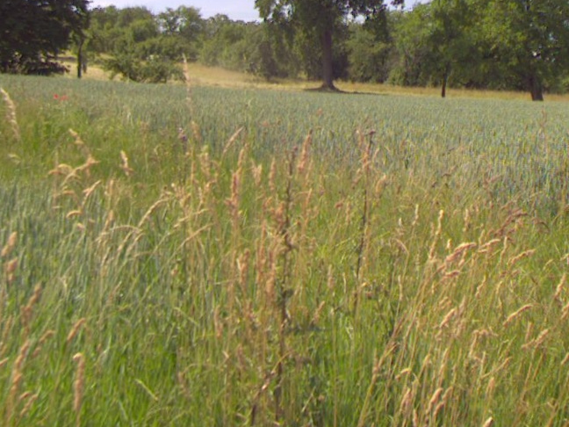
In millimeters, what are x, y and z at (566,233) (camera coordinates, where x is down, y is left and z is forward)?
(123, -1957, 6101)

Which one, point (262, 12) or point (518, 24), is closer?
point (518, 24)

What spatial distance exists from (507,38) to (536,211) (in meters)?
60.4

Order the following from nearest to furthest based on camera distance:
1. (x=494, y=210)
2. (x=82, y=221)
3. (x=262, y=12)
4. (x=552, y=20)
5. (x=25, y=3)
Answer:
(x=82, y=221)
(x=494, y=210)
(x=25, y=3)
(x=552, y=20)
(x=262, y=12)

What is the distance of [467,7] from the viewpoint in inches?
2755

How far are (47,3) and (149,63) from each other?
918 centimetres

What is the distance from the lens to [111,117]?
1082 cm

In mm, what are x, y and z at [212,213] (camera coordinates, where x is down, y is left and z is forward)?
(-1, 510, 6264)

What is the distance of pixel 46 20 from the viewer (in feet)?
143

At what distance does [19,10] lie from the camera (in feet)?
132

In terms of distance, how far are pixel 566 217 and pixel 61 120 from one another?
691 cm

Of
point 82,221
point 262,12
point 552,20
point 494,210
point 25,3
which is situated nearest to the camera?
point 82,221

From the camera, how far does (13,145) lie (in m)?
8.70

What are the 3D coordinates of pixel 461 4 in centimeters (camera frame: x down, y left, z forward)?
(-1613, -1434, 6893)

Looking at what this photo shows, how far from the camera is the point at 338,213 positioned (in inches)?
235

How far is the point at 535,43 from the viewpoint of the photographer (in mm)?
66910

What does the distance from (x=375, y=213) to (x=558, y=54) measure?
215 ft

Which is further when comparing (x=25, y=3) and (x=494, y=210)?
(x=25, y=3)

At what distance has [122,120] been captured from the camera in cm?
1019

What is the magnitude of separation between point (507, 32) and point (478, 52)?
255 cm

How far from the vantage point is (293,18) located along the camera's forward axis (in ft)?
253

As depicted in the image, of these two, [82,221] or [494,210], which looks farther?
[494,210]

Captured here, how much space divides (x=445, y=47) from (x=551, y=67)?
826 cm
